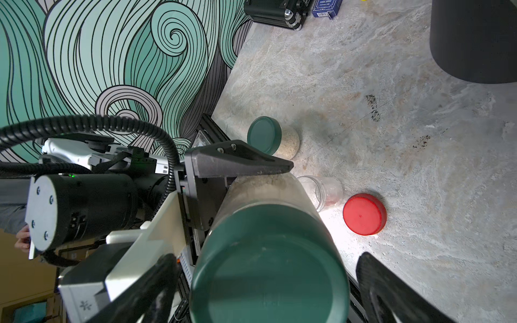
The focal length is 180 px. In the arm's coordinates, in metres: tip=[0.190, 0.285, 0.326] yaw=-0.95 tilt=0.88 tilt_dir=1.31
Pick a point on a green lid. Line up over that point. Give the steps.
Green lid: at (268, 279)
Where the gripper would land: (264, 263)
Offset right in the image ≈ 0.013 m
Offset up in the image ≈ 0.001 m
Image right, in the arm's axes = (cos(yaw), sin(yaw)) = (cos(-0.95), sin(-0.95)) = (0.582, -0.813)
Image up, in the arm's axes = (-sin(yaw), cos(yaw)) = (0.813, 0.582)
Move = offset right * image right + offset up * image up = 0.013 * (0.582, -0.813) + 0.001 * (0.813, 0.582) = (0.008, -0.010) m
Target = tip + move = (0.190, 0.285) + (0.008, -0.010) = (0.198, 0.275) m
Length of the move = sqrt(0.008^2 + (-0.010)^2) = 0.013 m
Lined up before moving (within 0.02 m)? 0.013 < 0.02, so yes
